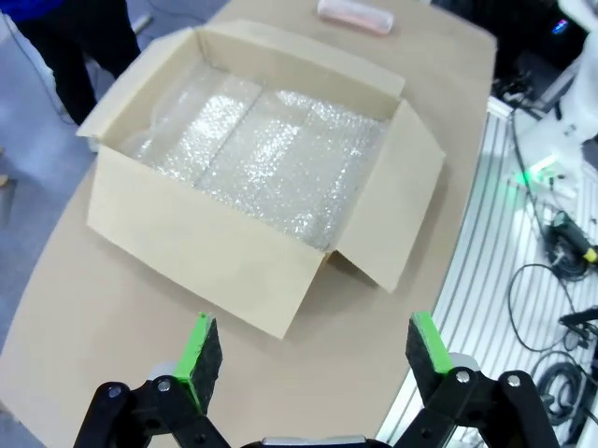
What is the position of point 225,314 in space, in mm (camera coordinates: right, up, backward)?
(-100, -116, -445)

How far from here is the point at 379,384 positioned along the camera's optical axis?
16.74 inches

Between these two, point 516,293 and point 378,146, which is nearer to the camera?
point 378,146

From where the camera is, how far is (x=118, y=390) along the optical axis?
3.41 inches

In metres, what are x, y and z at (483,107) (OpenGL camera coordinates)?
(0.368, 0.242, -0.574)

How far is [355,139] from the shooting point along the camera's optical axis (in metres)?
0.515

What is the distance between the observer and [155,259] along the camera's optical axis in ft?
1.397

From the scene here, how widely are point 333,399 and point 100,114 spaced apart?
1.793ft

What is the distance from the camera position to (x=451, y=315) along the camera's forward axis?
23.61 inches

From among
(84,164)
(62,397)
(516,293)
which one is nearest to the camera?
(62,397)

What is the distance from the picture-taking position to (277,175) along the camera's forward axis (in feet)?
1.637

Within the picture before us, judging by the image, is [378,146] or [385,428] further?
[385,428]

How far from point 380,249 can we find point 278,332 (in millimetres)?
163

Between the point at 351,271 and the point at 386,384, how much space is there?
0.169 m

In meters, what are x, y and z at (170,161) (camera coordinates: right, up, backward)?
(-0.200, 0.105, -0.497)

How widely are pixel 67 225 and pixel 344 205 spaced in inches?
17.65

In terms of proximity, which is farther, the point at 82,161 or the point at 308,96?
the point at 82,161

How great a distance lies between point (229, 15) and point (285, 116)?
31.8cm

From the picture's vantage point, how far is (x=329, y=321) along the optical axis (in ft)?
1.473

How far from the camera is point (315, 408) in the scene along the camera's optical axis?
41.3cm

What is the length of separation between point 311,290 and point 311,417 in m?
0.178

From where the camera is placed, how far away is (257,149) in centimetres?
51.1

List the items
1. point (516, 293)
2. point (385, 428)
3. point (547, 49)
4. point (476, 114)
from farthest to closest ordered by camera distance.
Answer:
point (547, 49)
point (516, 293)
point (476, 114)
point (385, 428)
